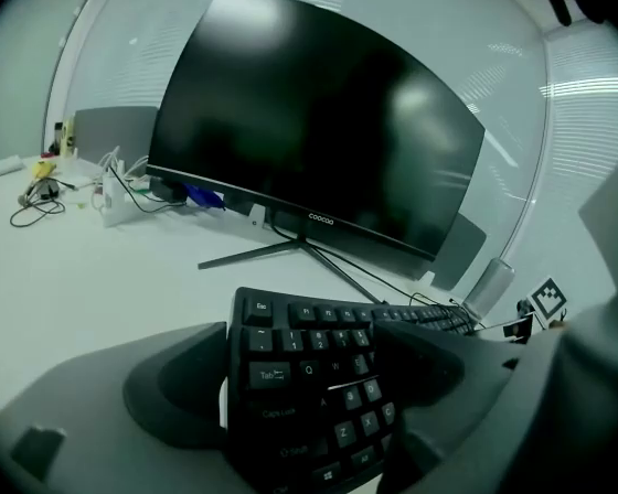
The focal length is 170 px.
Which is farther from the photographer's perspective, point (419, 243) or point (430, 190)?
point (419, 243)

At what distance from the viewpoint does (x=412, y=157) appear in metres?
0.247

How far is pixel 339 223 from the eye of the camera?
0.279m

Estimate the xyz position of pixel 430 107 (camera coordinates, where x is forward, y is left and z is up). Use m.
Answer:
(0.209, -0.225, 0.254)

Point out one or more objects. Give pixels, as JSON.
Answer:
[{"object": "keyboard", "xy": [306, 379]}]

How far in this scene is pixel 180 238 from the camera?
0.867ft

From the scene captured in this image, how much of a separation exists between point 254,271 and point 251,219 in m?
0.196

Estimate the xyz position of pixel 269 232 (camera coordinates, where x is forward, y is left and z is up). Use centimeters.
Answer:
(41.1, 9.8, 3.7)

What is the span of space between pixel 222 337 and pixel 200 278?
6.57 inches

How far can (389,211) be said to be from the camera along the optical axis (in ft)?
0.935

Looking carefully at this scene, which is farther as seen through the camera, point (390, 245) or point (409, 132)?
point (390, 245)

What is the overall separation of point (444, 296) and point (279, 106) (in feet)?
2.176

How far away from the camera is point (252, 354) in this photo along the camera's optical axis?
8.6 cm

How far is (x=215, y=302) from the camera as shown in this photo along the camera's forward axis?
0.626 feet

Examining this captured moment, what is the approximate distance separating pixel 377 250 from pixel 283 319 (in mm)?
405

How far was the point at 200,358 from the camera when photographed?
2.44 inches

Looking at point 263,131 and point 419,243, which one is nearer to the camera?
point 263,131

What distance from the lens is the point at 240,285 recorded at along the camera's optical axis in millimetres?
232
